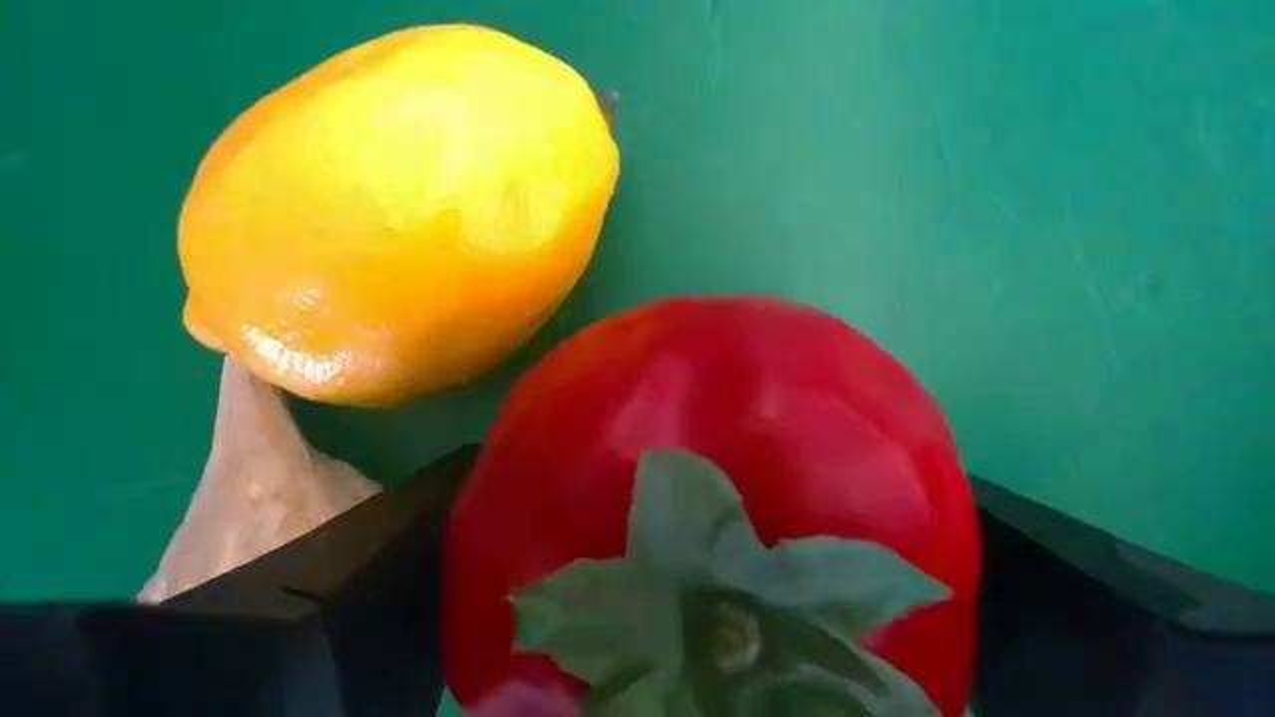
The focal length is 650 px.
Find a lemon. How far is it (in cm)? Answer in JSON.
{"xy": [395, 204], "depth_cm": 8.5}
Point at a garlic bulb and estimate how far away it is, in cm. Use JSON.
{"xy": [252, 494], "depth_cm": 10.2}
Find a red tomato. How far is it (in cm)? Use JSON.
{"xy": [712, 496], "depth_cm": 6.0}
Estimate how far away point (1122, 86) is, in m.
0.119
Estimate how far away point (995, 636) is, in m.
0.081
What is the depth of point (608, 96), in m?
0.128
